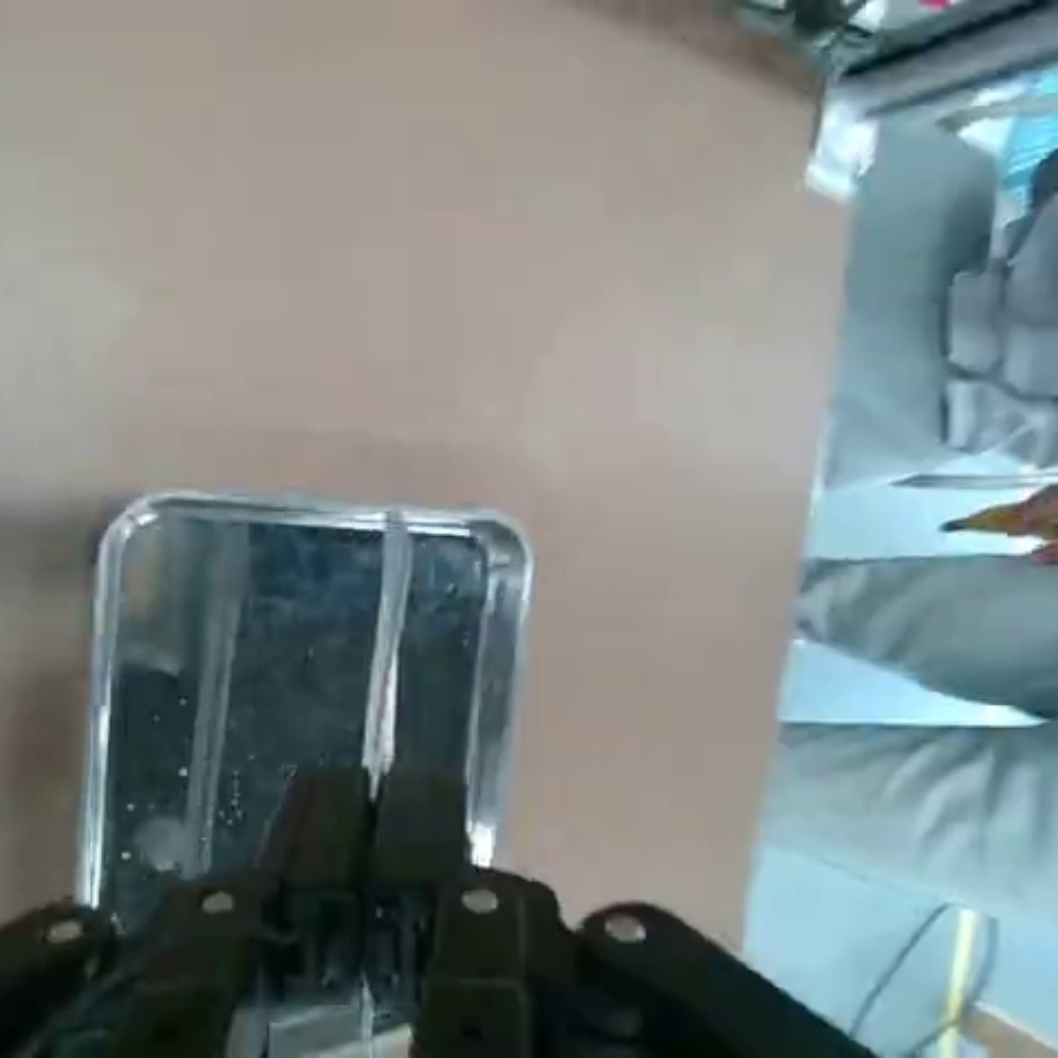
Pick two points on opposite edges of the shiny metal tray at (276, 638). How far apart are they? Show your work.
Actual size ≈ 20.4 cm
Opposite edges: (91, 706), (507, 732)
Size in the image = √((507 − 91)² + (732 − 706)²) = 417 px
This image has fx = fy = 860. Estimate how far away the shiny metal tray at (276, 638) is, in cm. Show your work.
Distance from the camera = focal length × actual size ÷ size in the image = 860 × 20.4 ÷ 417 = 42.1 cm
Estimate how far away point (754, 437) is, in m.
0.534
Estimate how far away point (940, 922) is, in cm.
203.7
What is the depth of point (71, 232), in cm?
32.5
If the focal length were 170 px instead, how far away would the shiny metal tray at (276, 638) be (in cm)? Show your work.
Distance from the camera = focal length × actual size ÷ size in the image = 170 × 20.4 ÷ 417 = 8.3 cm
